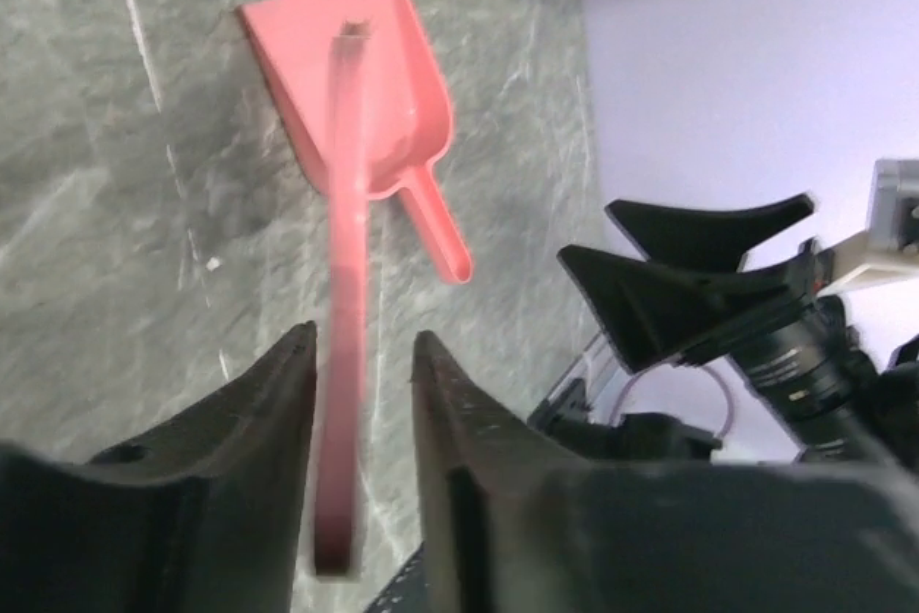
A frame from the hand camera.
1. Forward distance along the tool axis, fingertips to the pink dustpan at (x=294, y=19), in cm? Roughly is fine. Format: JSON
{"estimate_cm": 25}
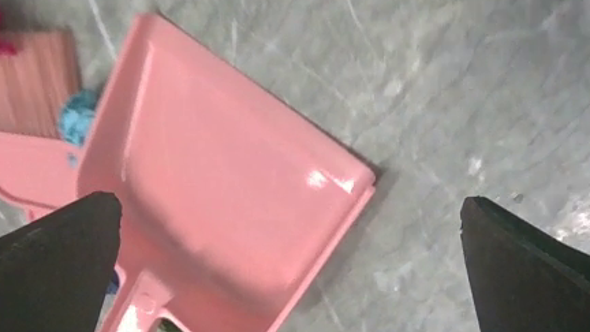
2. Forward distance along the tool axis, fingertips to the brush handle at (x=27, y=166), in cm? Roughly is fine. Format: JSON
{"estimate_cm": 14}
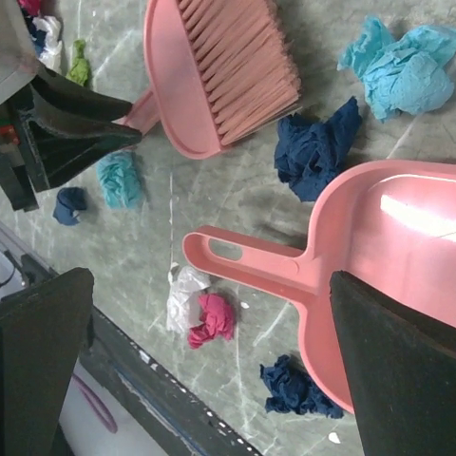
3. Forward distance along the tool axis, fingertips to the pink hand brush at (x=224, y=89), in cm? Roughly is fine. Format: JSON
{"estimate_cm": 14}
